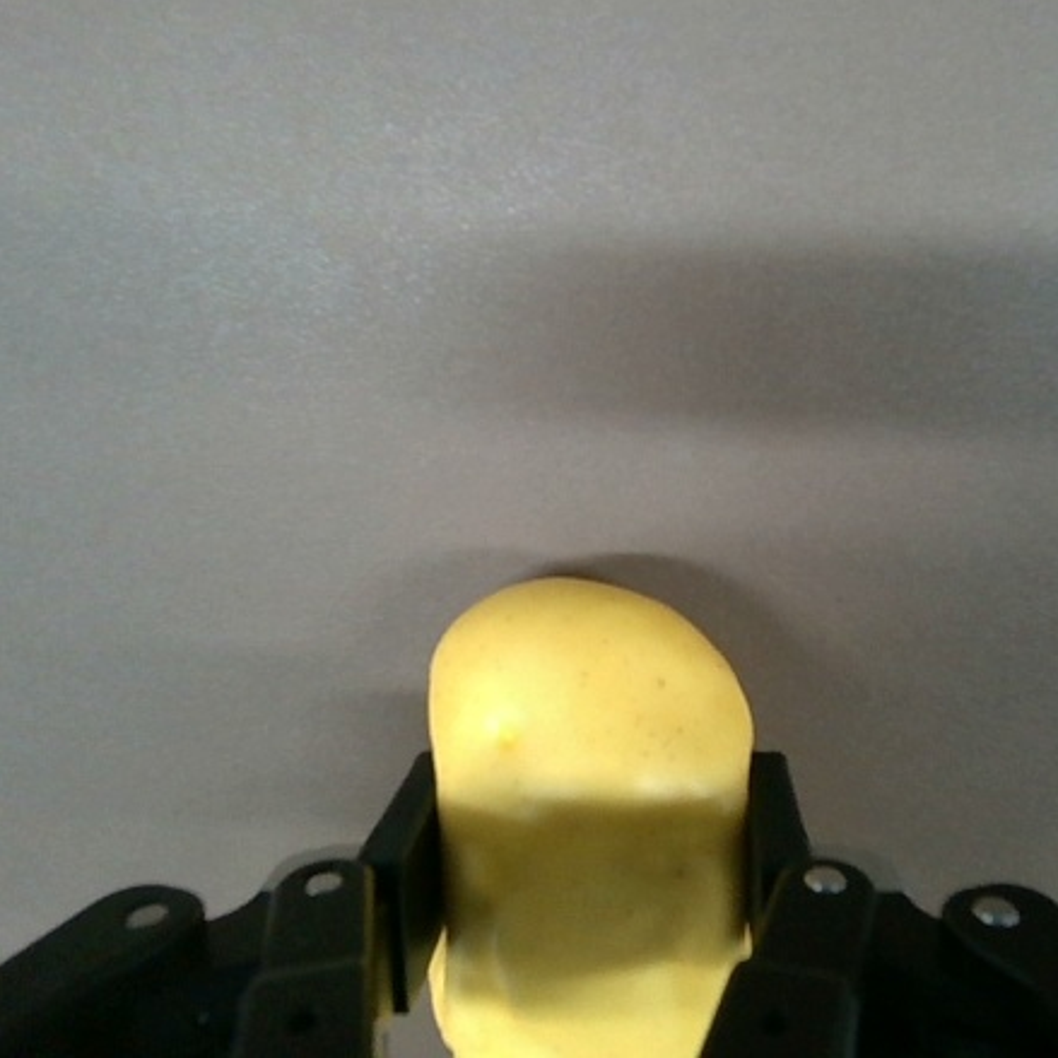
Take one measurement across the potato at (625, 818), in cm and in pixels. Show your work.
Real span ≈ 4.5 cm
Edges: (439, 818), (745, 818)
Span in pixels = 745 - 439 = 306 px
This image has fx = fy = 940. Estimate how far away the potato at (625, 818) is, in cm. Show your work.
Distance = focal length · real span / span in pixels = 940 · 4.5 / 306 = 13.8 cm
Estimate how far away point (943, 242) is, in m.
0.146
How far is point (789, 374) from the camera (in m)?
0.151
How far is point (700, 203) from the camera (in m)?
0.146
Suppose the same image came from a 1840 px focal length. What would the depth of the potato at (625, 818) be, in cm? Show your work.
Distance = focal length · real span / span in pixels = 1840 · 4.5 / 306 = 27.1 cm
